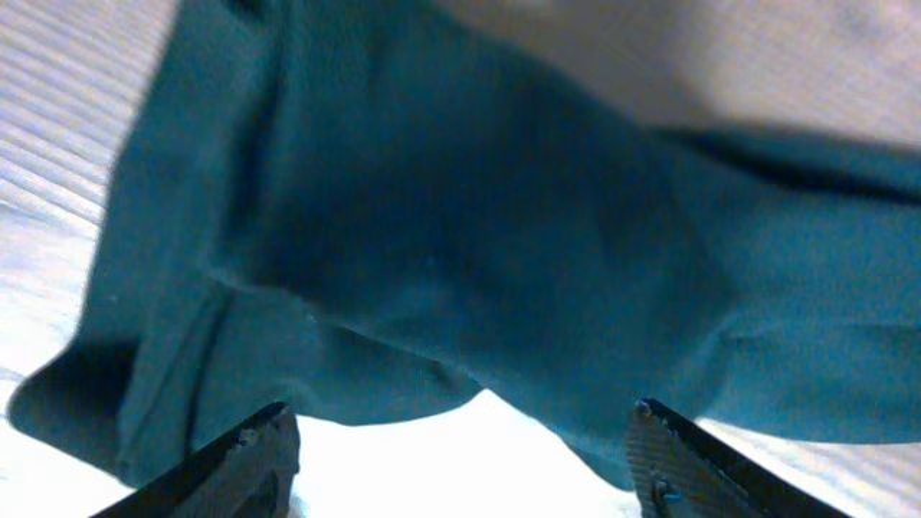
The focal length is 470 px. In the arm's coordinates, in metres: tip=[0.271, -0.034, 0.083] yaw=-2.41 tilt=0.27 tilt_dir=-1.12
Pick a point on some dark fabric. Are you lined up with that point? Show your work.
Dark fabric: pixel (405, 232)
Spot straight below the gripper: (444, 305)
Gap right in the image ≈ -0.014 m
Gap up in the image ≈ 0.028 m
Image right, in the arm's axes = (cos(yaw), sin(yaw)) = (cos(-2.41), sin(-2.41)) = (-0.744, -0.668)
Image up, in the arm's axes = (-sin(yaw), cos(yaw)) = (0.668, -0.744)
Move = gap right · image right + gap up · image up = -0.014 · (-0.744, -0.668) + 0.028 · (0.668, -0.744) = (0.029, -0.011) m
Goal = tip + move = (0.271, -0.034) + (0.029, -0.011) = (0.300, -0.045) m
Distance to move = √(0.029² + (-0.011)²) = 0.031 m
Lined up (within 0.02 m)? 0.031 ≥ 0.02, so no
